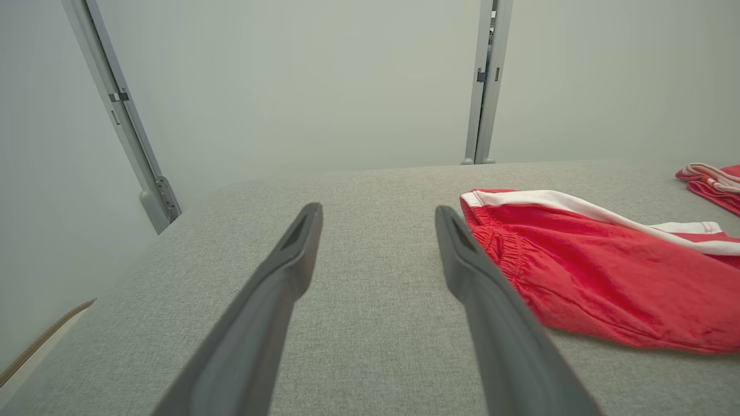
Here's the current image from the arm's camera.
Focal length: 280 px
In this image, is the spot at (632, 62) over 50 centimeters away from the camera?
Yes

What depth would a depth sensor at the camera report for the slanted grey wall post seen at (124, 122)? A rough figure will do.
Roughly 77 centimeters from the viewpoint.

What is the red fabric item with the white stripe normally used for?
Wearing as clothing.

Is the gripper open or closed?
It is open.

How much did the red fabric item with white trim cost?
Can't tell from the photo.

